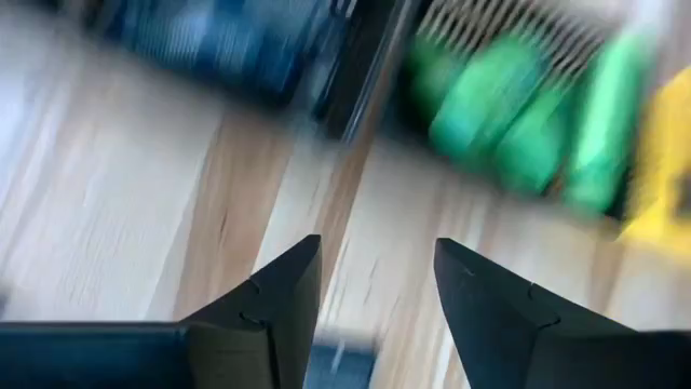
Comparing pixel <402, 231> and pixel <167, 157>, the more distant object is pixel <402, 231>.
Pixel <28, 237> has a depth from the camera of 168 mm.
From the lens, pixel <236, 197> is about 195 mm away.
